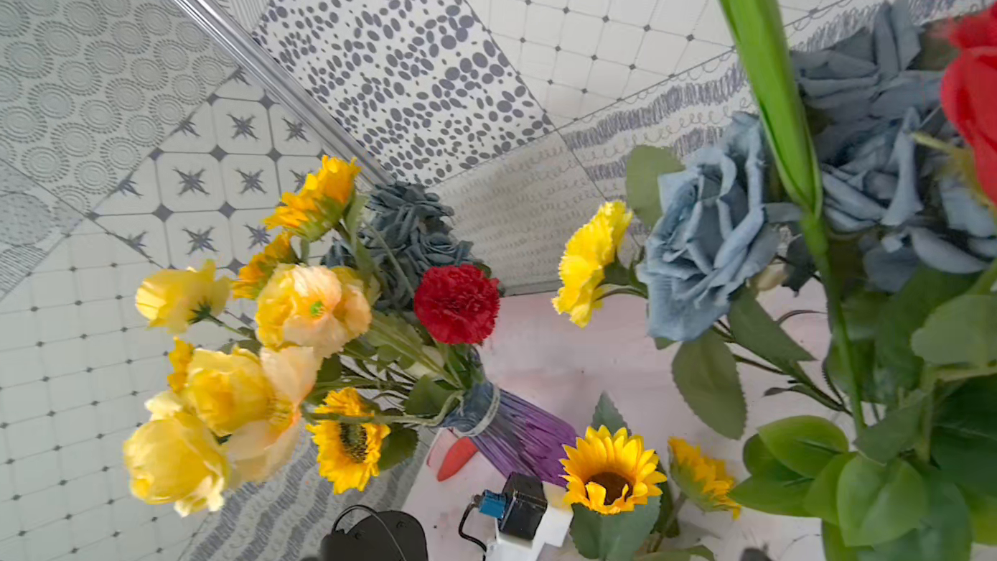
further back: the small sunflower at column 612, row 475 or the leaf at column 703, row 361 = The small sunflower
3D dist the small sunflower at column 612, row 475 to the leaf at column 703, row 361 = 141 mm
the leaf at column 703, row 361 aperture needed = 27 mm
